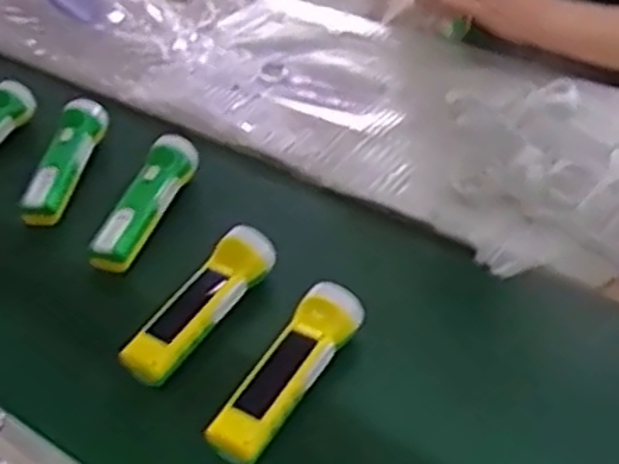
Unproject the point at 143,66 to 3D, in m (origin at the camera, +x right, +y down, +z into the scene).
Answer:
(-0.218, -0.218, 1.121)

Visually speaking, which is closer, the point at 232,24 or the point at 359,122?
the point at 359,122

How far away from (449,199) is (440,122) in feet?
0.523

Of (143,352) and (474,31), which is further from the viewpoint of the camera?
(474,31)

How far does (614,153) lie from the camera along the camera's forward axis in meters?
0.898

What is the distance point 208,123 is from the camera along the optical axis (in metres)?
1.020

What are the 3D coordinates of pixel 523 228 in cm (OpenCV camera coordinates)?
(21.4, -0.3, 86.6)

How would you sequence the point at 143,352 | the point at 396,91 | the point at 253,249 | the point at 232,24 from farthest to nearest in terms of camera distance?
the point at 232,24 → the point at 396,91 → the point at 253,249 → the point at 143,352

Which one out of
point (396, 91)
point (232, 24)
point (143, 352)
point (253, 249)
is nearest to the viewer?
point (143, 352)

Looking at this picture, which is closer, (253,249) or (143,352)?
(143,352)

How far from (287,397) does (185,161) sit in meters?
0.328

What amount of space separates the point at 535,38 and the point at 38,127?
0.594 m

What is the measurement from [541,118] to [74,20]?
25.96 inches

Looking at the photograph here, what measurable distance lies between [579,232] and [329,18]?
56.5 cm

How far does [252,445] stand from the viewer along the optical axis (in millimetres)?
657

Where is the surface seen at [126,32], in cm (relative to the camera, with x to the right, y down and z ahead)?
(-25.1, -27.3, 117.0)

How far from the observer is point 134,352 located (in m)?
0.713

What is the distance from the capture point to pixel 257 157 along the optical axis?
996 millimetres

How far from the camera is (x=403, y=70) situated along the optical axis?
3.758 feet

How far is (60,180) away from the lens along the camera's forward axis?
876 millimetres

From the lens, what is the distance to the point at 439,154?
0.969 m

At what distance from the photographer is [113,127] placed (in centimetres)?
97.6

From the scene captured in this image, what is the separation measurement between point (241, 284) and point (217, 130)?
29.1 cm
